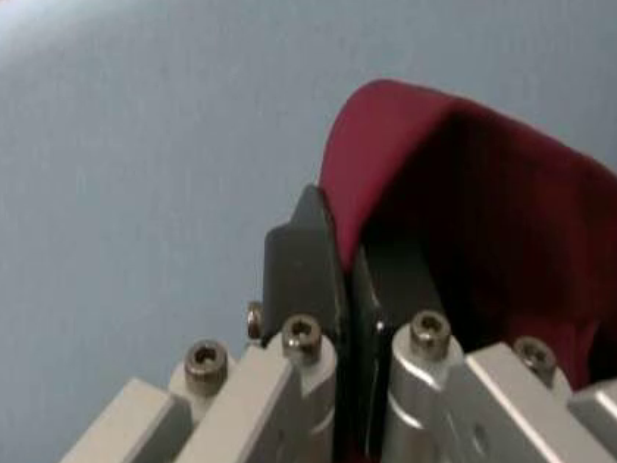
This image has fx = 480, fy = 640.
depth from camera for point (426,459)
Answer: 92 millimetres
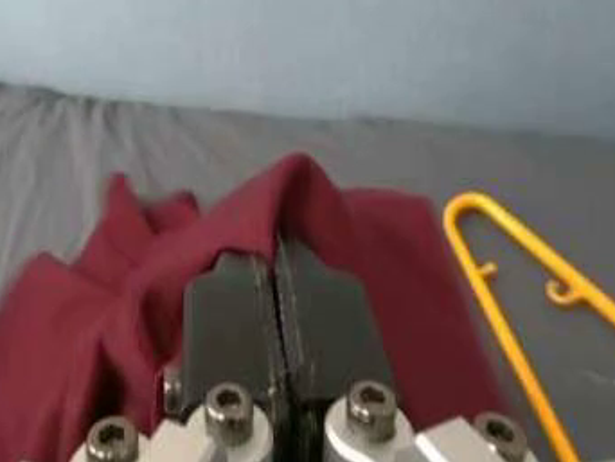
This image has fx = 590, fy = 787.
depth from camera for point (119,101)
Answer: 846 millimetres
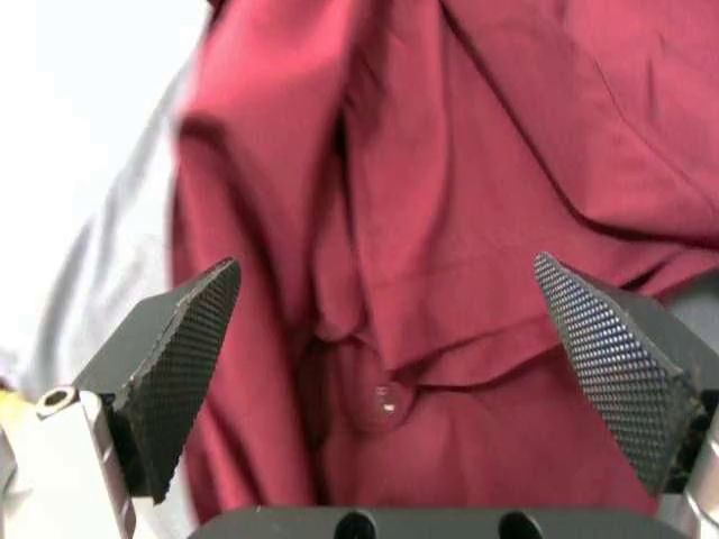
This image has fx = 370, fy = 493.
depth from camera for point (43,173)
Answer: 318 millimetres
